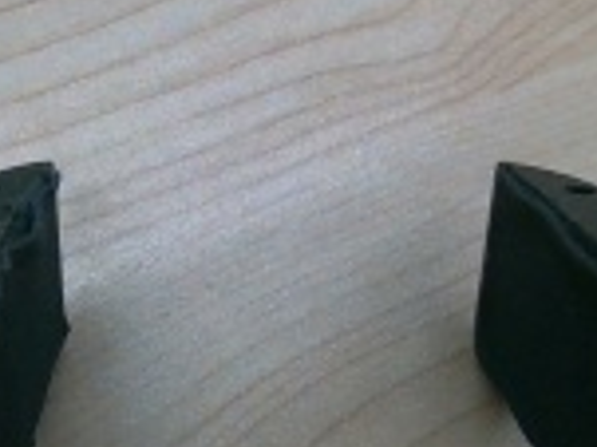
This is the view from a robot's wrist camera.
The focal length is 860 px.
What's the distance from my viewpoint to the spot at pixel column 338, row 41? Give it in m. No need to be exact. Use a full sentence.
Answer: The z-distance from the camera to the spot at pixel column 338, row 41 is 0.13 m.
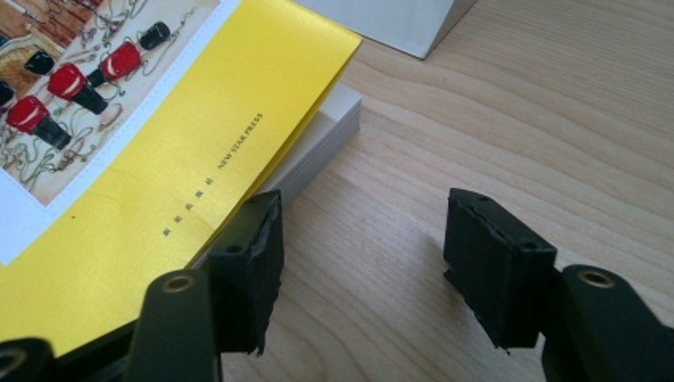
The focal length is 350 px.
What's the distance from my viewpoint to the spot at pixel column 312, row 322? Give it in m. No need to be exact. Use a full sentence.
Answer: The z-distance from the camera to the spot at pixel column 312, row 322 is 0.10 m.
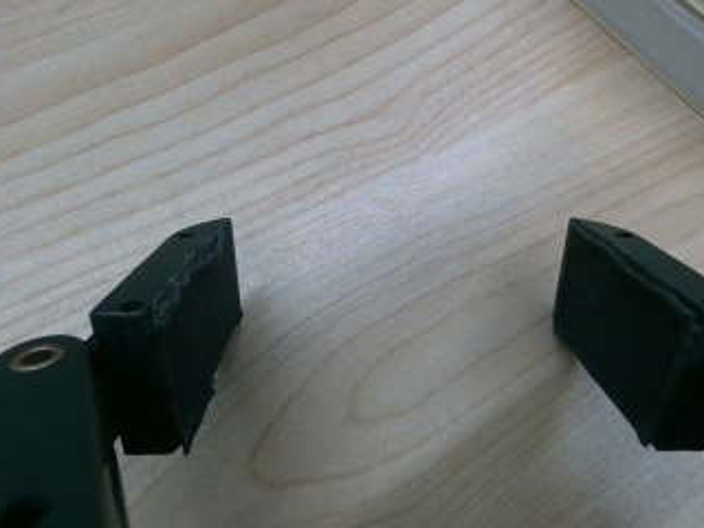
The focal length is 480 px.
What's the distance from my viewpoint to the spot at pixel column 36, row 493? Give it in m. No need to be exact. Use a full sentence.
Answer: The z-distance from the camera to the spot at pixel column 36, row 493 is 0.05 m.
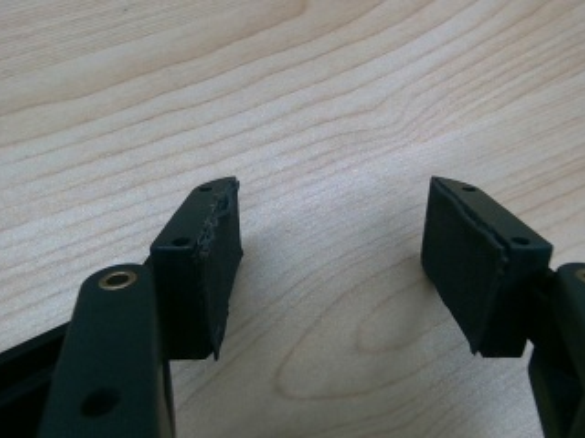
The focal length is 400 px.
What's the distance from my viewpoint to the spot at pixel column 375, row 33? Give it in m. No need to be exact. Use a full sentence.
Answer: The z-distance from the camera to the spot at pixel column 375, row 33 is 0.15 m.
